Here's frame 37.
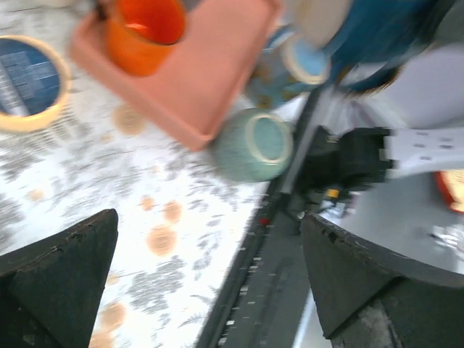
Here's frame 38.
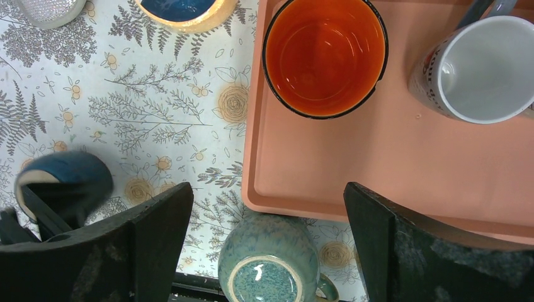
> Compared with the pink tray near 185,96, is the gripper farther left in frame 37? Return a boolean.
False
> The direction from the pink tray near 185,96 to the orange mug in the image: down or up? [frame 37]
up
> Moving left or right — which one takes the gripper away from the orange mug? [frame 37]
right
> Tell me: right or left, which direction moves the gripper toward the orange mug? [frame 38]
right
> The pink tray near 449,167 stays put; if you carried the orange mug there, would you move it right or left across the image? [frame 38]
right
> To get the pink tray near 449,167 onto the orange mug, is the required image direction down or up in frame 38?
up
